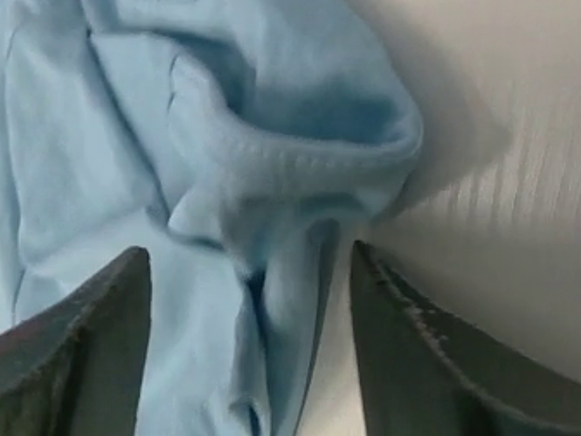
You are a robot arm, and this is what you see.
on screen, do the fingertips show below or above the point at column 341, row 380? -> Above.
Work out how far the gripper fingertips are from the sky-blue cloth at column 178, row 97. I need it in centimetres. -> 4.5 centimeters.
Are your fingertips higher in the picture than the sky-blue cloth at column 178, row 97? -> No.
